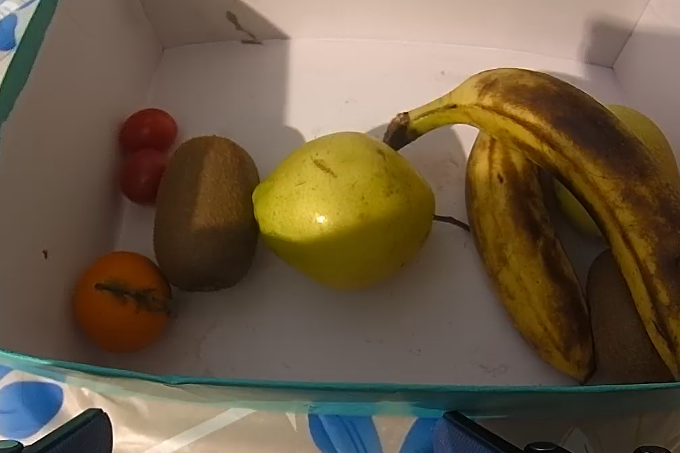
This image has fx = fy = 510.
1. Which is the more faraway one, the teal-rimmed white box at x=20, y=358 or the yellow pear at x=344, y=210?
the yellow pear
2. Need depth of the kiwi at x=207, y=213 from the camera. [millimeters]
around 197 mm
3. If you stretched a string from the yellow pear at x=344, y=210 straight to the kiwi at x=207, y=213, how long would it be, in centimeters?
around 5.6 cm
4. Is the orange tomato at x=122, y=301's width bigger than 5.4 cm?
no
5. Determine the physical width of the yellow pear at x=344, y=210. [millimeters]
around 60 mm
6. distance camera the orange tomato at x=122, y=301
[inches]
around 7.5 in
